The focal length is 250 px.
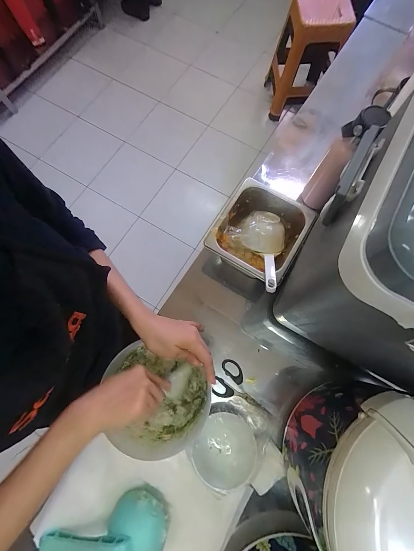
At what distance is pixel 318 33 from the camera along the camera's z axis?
4.284 ft

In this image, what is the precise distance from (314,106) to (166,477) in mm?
1048

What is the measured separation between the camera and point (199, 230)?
5.819 feet

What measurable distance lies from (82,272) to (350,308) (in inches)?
18.64

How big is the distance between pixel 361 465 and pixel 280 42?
2.365 m

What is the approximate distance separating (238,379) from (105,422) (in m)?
0.274

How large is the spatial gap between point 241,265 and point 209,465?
13.79 inches

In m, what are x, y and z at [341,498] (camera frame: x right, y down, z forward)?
(0.146, 0.243, 0.274)

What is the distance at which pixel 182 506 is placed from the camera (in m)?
0.437

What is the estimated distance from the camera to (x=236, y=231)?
0.471 meters

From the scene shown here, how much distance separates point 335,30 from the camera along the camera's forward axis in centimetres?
125.4

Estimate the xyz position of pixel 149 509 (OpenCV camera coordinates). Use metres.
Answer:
(-0.091, 0.368, 0.397)

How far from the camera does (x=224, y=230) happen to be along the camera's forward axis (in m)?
0.481

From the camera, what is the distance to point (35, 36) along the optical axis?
178.4cm

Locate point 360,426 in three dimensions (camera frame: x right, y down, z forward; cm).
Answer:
(18.0, 17.7, 29.6)

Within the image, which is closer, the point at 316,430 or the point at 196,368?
the point at 316,430

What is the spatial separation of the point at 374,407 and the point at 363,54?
0.972m

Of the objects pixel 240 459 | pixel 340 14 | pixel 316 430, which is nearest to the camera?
pixel 316 430

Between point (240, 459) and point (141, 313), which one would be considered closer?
point (141, 313)

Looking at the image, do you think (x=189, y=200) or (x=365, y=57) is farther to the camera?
(x=189, y=200)

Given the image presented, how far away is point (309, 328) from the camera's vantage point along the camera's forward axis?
0.499 m

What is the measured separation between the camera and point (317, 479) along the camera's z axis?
1.020 ft

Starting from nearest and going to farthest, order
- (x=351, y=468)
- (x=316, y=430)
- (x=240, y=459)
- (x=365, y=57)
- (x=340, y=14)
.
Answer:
(x=351, y=468), (x=316, y=430), (x=240, y=459), (x=365, y=57), (x=340, y=14)
